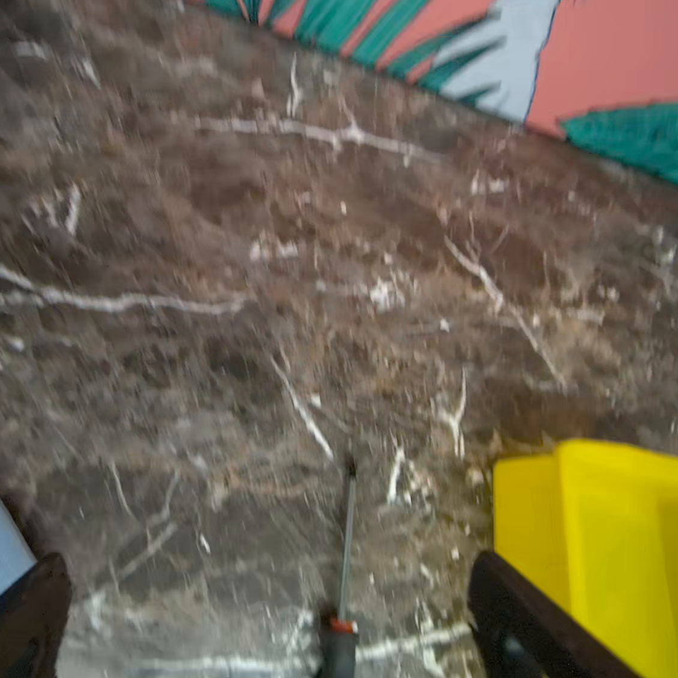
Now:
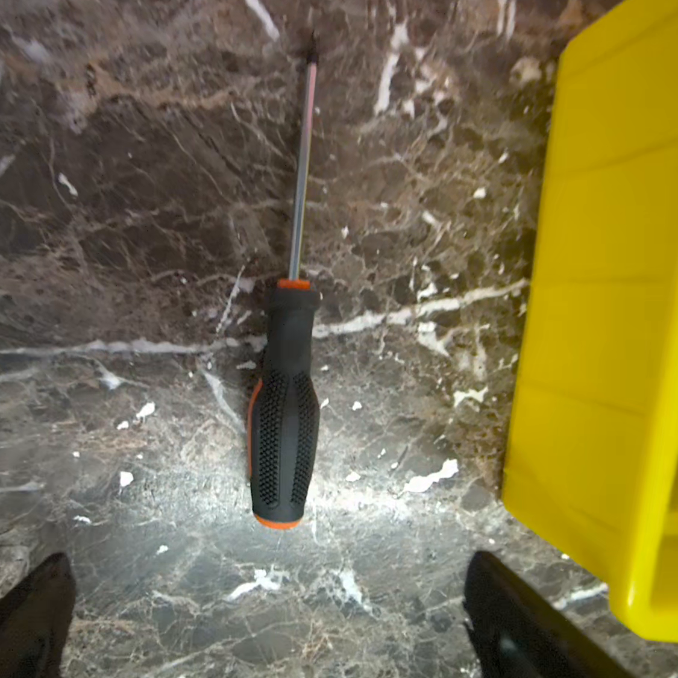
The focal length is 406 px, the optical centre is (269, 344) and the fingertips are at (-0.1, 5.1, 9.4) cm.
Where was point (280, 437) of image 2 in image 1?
out of view
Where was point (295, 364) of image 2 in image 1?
out of view
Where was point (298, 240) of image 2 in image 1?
[345, 587]
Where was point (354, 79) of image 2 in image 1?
[374, 480]
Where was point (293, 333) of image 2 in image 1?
[343, 670]
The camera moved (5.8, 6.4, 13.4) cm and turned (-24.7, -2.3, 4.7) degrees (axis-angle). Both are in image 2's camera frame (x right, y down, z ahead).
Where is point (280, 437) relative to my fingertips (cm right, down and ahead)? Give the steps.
Match in image 1: out of view, so can't triangulate
Depth by eye: about 16.2 cm
Right of the camera: about 0.4 cm
Down from the camera: about 3.5 cm
From the fingertips = (right, down, depth) - fingertips = (0.4, 3.5, 16.2) - (-0.1, 5.1, 9.4) = (0.5, -1.6, 6.8) cm
If I closed now, would that point be between the fingertips? no
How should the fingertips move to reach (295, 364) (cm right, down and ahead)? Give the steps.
Match in image 1: out of view, so can't triangulate
Depth by eye: about 16.7 cm
Right of the camera = (x - centre x) * depth / focal length = (295 - 269) * 16.7 / 406 = 1.1 cm
Down from the camera = (y - centre y) * depth / focal length = (364 - 344) * 16.7 / 406 = 0.8 cm
From the fingertips = (right, down, depth) - fingertips = (1.1, 0.8, 16.7) - (-0.1, 5.1, 9.4) = (1.2, -4.3, 7.3) cm
If I closed now, would that point be between the fingertips? no
